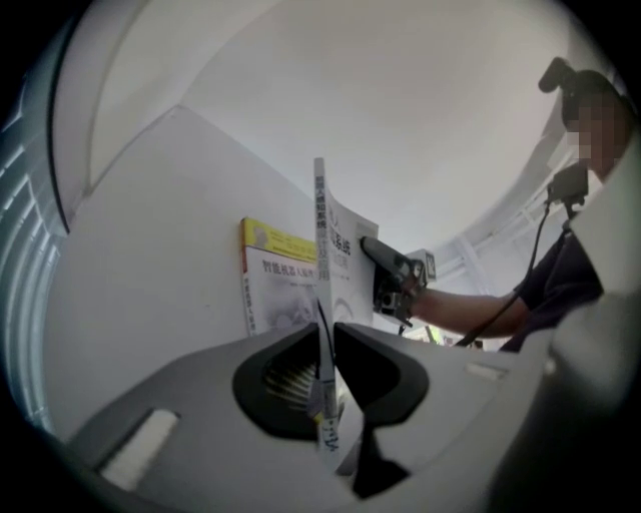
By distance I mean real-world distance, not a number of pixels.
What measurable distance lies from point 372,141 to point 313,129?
176 mm

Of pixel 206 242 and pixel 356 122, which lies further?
pixel 356 122

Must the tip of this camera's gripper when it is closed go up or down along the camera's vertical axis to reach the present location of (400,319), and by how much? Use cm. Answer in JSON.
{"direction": "down", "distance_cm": 7.1}

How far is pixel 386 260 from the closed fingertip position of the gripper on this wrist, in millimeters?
166

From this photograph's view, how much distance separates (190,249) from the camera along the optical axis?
0.428 ft

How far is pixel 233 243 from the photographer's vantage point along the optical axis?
0.182m

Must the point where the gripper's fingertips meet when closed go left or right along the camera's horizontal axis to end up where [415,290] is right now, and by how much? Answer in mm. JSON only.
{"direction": "right", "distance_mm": 170}

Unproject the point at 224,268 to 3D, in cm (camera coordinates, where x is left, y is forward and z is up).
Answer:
(11.8, 16.2, -1.7)

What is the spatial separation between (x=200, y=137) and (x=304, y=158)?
0.261 metres

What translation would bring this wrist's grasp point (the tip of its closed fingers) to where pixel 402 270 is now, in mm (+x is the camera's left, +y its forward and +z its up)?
(-134, 145, 24)

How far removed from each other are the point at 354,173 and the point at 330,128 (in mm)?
178

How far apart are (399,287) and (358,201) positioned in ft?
1.383

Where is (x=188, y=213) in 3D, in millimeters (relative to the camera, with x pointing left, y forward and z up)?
(154, 136, 45)

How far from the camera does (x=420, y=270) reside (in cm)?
27.0

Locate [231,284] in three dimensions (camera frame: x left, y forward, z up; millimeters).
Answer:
(110, 164, -37)

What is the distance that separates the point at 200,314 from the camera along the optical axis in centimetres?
12.0

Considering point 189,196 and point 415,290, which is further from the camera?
point 415,290

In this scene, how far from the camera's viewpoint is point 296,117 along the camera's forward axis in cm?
26.6

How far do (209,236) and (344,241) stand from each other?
160mm

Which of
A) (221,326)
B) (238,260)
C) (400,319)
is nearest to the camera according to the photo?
(221,326)

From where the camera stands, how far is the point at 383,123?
31.8cm

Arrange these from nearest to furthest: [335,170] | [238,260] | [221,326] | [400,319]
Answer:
[221,326], [238,260], [400,319], [335,170]

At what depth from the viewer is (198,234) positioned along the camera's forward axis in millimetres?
143

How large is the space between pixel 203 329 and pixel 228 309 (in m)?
0.036

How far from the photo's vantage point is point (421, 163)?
47.7cm

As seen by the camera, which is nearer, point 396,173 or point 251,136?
point 251,136

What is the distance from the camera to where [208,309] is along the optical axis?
129 millimetres
